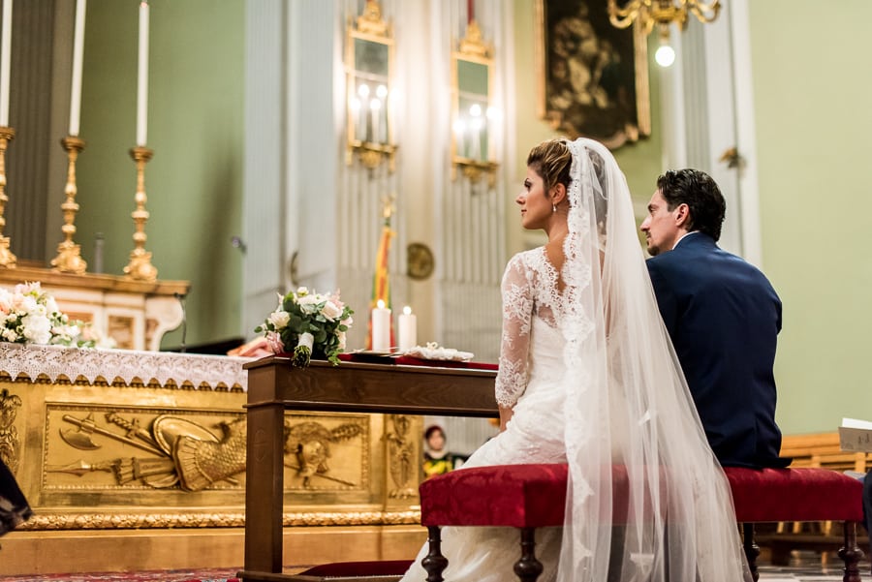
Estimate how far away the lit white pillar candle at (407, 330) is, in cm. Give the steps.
Endpoints: (406, 305), (406, 349)
Actual size ≈ 21.6 cm
Size in pixels = 349 − 305 = 44 px
Focal length ≈ 1050 px
Depth = focal length × actual size ÷ size in pixels = 1050 × 21.6 ÷ 44 = 515.5 cm
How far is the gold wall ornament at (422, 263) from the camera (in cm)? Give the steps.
Endpoints: (420, 242), (420, 281)
Actual size ≈ 37.6 cm
Size in pixels = 281 − 242 = 39 px
Depth = focal length × actual size ÷ size in pixels = 1050 × 37.6 ÷ 39 = 1012.3 cm
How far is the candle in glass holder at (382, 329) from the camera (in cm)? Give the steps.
Endpoints: (381, 299), (381, 351)
Actual size ≈ 25.2 cm
Size in pixels = 351 − 299 = 52 px
Depth = focal length × actual size ÷ size in pixels = 1050 × 25.2 ÷ 52 = 508.8 cm
